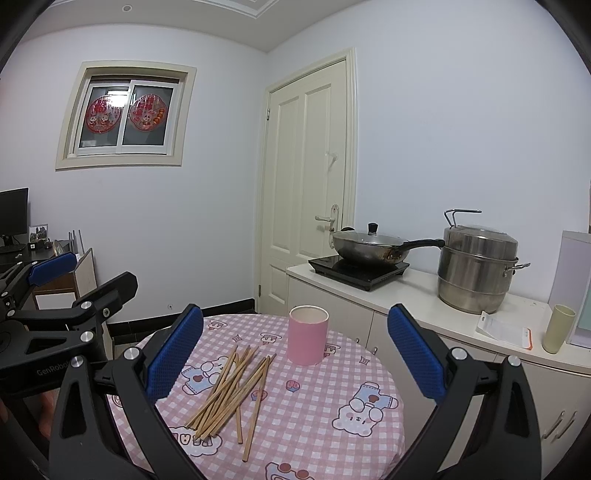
Question: To grasp the pink cup, what opening width is needed, in cm? A rough figure will do. Number only.
Answer: 8

Question: Tell which is farther away: the steel steamer pot @ <479, 260> or the wok.
Answer: wok

Question: What distance separates the black cooktop from the camera, in cm? A rough figure will do. Number only.
Answer: 79

